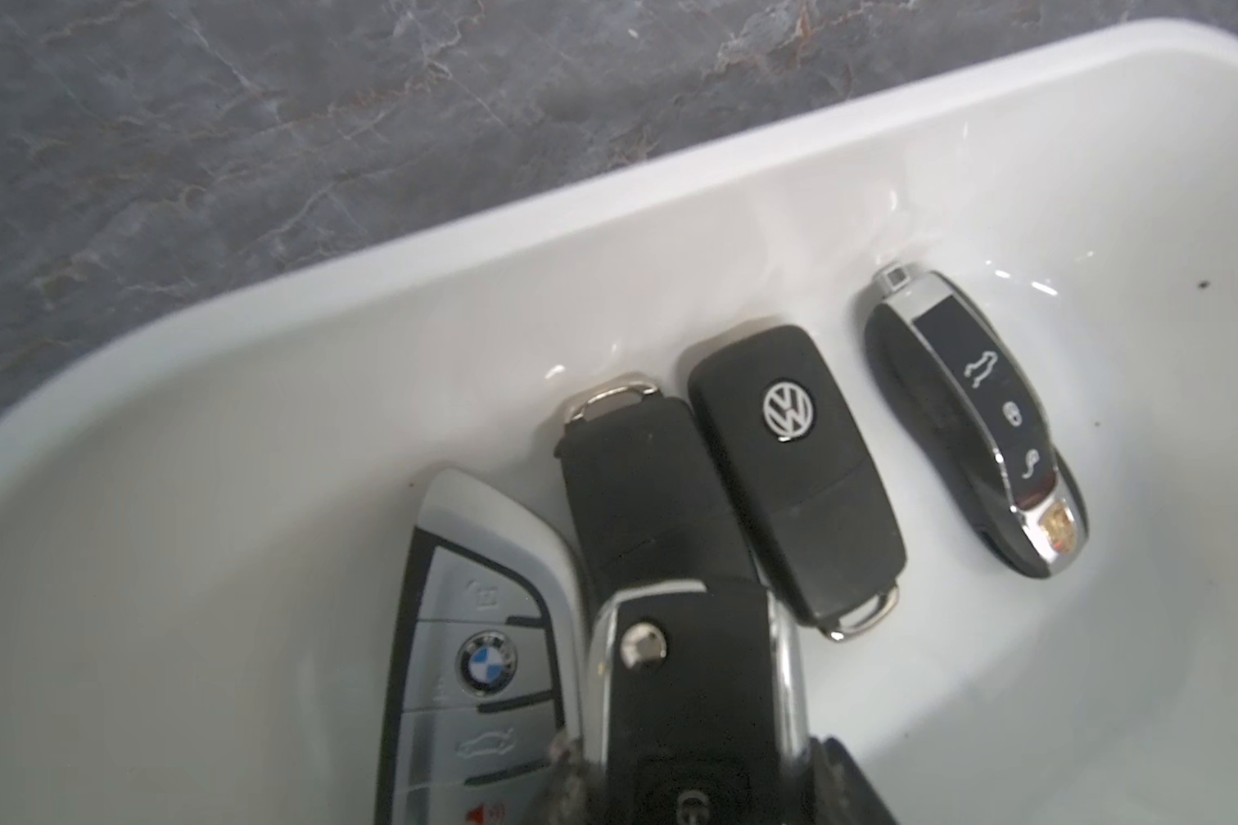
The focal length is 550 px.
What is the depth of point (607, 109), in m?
0.15
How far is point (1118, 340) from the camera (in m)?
0.16
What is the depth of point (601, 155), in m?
0.14
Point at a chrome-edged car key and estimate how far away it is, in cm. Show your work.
Pixel: (955, 386)
Opposite edges: (879, 272), (1072, 560)
Span in the image = sqrt((1072 - 879)^2 + (560 - 272)^2) = 347 px
Actual span: about 8.5 cm
Distance from the camera = focal length * actual span / span in the image = 550 * 8.5 / 347 = 13.5 cm
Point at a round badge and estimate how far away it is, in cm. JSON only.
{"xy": [485, 662], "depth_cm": 10.6}
